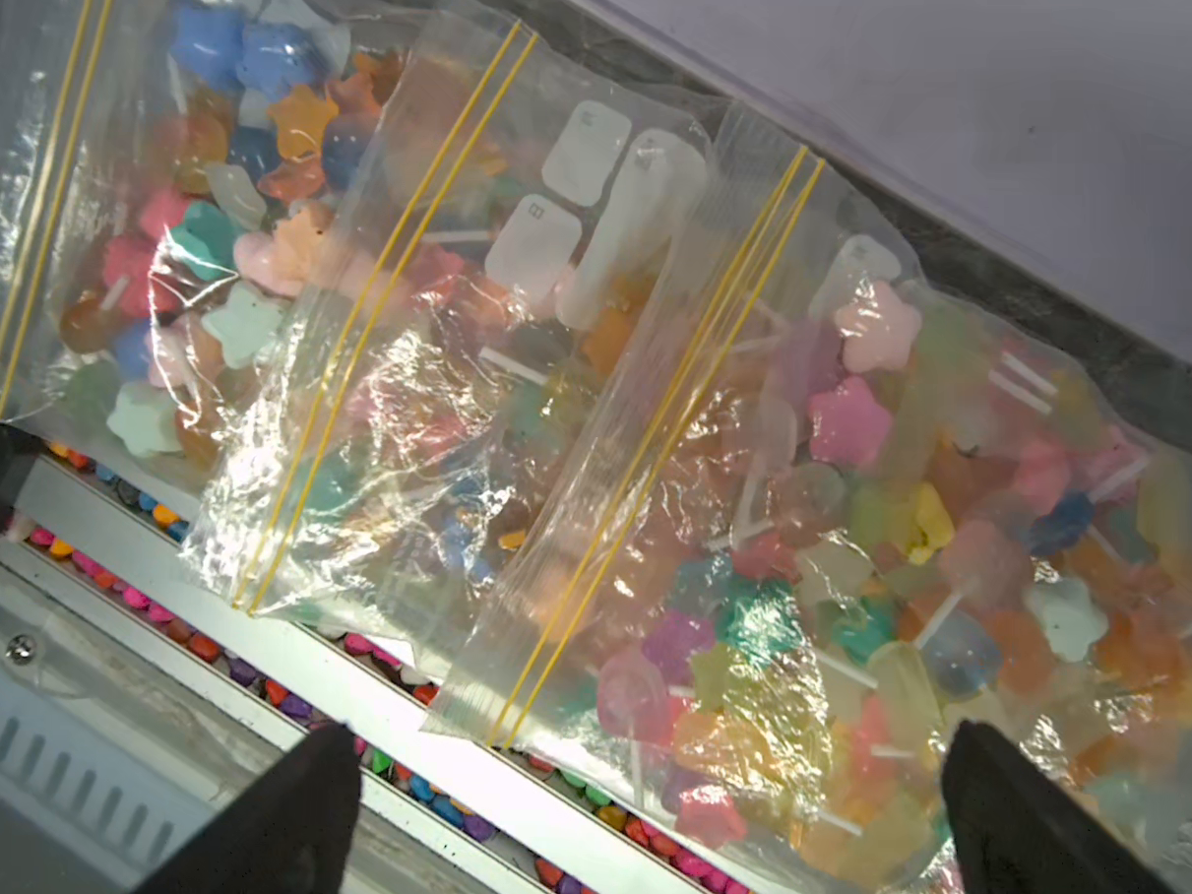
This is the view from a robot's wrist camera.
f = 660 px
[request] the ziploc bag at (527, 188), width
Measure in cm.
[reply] 8.3
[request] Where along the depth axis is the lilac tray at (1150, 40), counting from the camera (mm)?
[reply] 199
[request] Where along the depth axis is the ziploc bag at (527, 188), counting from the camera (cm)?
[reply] 18.8
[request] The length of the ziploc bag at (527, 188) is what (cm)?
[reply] 17.2
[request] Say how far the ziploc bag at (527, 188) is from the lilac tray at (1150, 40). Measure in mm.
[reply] 191
